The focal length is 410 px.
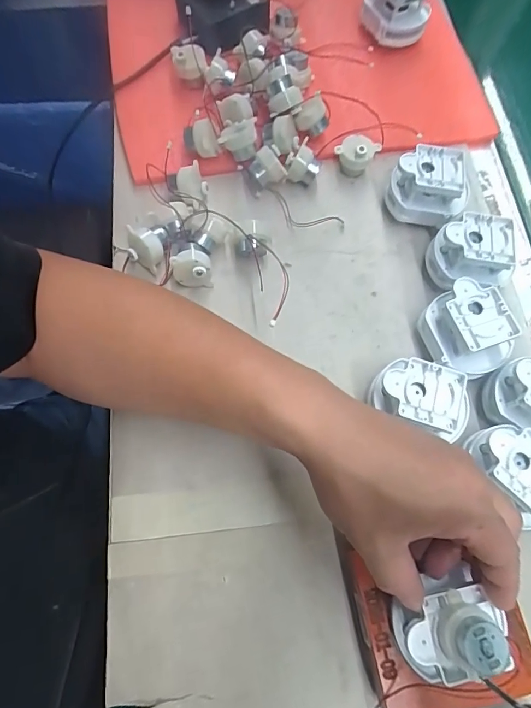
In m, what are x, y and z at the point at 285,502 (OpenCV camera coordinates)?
(0.015, 0.109, 0.300)

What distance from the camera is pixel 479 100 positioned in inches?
21.59

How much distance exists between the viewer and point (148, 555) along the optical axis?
0.286 metres

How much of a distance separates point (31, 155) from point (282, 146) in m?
0.502

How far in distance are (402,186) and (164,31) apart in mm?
468

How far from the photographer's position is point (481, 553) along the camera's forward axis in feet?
0.687

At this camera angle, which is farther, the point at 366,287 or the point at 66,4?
the point at 66,4

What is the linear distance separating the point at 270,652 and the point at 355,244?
325mm

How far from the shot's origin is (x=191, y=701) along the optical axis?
26.4 cm

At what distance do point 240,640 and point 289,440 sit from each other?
6.41 inches

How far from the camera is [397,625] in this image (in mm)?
251

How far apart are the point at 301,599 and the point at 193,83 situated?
0.461 m

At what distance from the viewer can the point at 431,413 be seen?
0.283 meters

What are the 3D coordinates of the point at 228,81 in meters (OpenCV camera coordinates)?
(-0.036, -0.259, 0.390)

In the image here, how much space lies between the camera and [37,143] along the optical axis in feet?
2.102

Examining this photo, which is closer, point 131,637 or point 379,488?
point 379,488

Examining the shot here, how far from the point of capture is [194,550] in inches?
11.41

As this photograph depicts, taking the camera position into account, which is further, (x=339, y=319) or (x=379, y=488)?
(x=339, y=319)

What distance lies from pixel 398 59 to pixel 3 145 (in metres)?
0.584

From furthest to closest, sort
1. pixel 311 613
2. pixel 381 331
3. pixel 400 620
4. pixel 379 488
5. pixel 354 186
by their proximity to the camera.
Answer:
pixel 354 186, pixel 381 331, pixel 311 613, pixel 400 620, pixel 379 488

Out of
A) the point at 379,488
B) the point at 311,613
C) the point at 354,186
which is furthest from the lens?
the point at 354,186

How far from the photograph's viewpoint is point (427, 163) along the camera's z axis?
35.0 cm

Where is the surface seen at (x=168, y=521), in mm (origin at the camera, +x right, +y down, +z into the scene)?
(-70, 121, 295)
